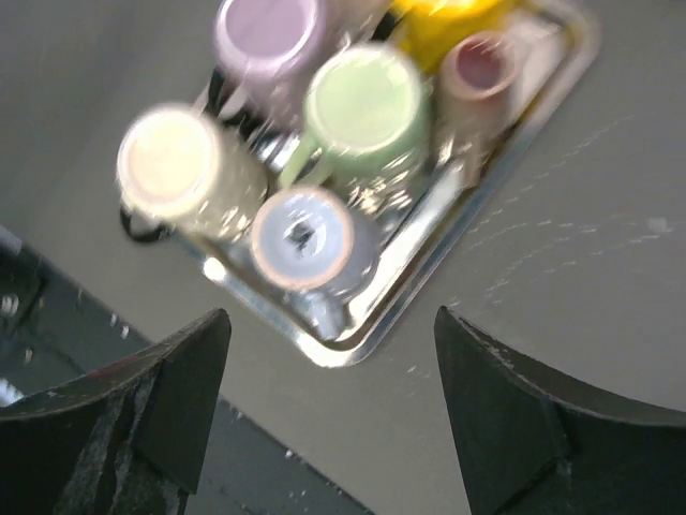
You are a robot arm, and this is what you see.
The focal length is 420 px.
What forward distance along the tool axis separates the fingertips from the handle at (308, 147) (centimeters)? 16.5 centimeters or so.
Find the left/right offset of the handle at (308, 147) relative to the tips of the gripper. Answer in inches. That's 0.8 inches to the left.
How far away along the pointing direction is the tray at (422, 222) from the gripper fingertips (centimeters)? 16.5 centimeters or so.
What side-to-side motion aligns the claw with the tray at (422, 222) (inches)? Maybe 2.7 inches to the right.
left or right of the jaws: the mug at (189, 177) Easy: left.
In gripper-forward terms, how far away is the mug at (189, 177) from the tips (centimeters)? About 15.2 centimeters, forward only.
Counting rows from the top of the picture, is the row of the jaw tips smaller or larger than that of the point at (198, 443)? The row number is smaller for the jaw tips.
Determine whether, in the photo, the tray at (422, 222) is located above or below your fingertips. The tray at (422, 222) appears above the fingertips in the photo.
